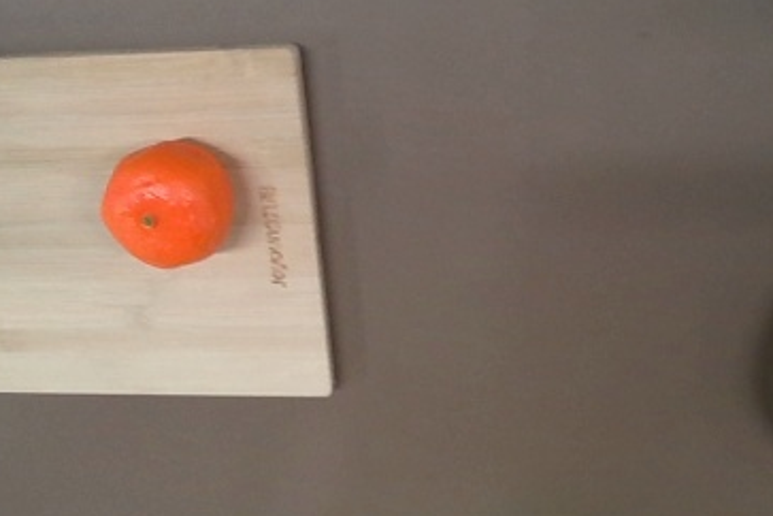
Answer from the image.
From the image, the width of the orange at (171, 192) is estimated at 73 millimeters.
The orange at (171, 192) has a depth from the camera of 466 millimeters.
